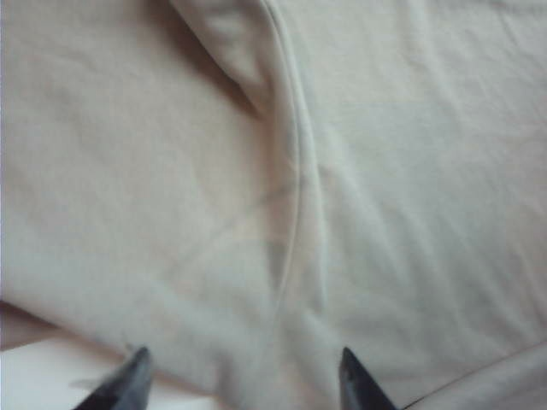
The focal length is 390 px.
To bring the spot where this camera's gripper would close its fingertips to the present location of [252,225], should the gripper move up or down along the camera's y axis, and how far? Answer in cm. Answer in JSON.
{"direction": "up", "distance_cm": 2.9}

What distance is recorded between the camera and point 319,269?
19.6 cm

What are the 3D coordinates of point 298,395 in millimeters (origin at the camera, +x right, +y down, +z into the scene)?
(9, 91, 188)

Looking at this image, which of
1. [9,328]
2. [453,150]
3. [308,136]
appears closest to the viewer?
[9,328]

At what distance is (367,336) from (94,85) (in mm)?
178

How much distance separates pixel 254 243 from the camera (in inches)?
7.36

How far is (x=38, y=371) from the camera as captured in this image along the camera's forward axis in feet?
0.492

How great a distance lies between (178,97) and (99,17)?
0.154 ft

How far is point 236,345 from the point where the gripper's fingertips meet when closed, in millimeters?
89

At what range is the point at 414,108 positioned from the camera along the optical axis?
23.0 cm

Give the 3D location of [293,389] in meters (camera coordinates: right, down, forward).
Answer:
(0.006, 0.088, 0.187)

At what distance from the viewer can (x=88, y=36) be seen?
169 mm

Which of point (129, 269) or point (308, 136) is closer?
point (129, 269)

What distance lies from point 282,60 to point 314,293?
11.3 centimetres

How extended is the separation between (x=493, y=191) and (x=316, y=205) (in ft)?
0.413

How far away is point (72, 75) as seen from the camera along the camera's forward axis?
6.51 inches

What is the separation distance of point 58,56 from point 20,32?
0.056ft

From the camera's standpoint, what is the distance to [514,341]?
0.242 m

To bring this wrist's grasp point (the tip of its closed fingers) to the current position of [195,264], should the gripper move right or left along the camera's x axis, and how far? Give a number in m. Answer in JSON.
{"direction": "left", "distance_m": 0.029}

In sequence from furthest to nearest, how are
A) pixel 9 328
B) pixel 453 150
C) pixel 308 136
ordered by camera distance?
pixel 453 150, pixel 308 136, pixel 9 328

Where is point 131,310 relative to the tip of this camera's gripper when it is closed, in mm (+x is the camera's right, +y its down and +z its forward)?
(-54, 6, 69)

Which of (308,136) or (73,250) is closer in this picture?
(73,250)

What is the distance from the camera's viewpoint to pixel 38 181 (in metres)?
0.157

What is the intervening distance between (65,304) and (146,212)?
0.157 feet

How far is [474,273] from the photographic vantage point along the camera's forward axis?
235mm

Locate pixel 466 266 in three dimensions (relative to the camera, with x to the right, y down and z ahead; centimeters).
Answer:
(11.1, 3.6, 23.3)

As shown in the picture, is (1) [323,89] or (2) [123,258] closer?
(2) [123,258]
